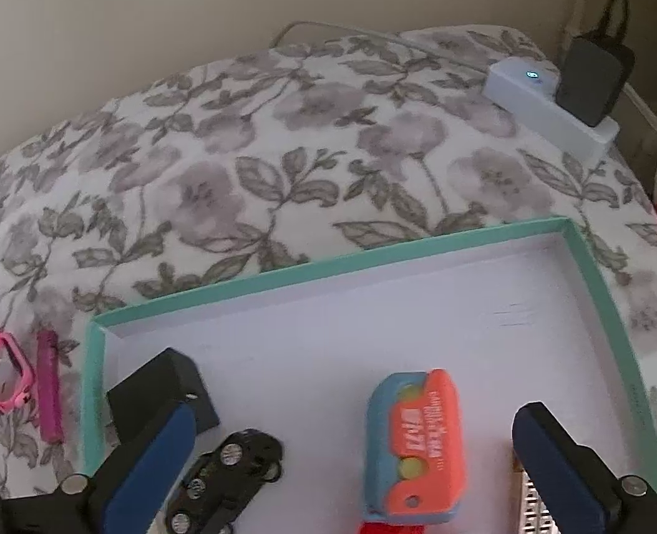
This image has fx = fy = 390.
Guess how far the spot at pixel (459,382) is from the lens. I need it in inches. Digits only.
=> 7.2
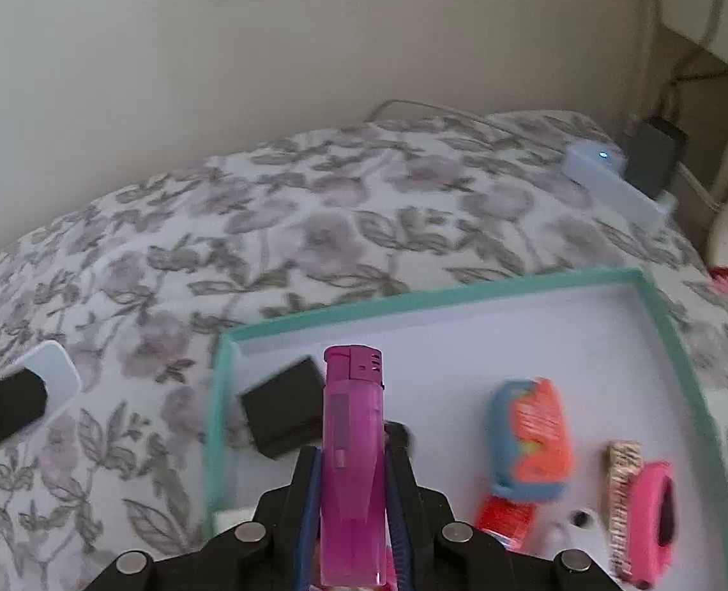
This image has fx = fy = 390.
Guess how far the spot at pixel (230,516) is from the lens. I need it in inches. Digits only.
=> 6.6
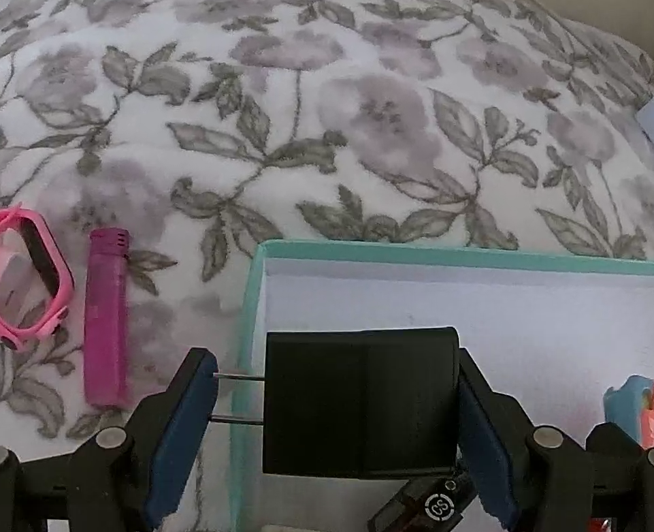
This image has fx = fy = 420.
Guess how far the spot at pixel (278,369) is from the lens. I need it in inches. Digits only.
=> 4.0
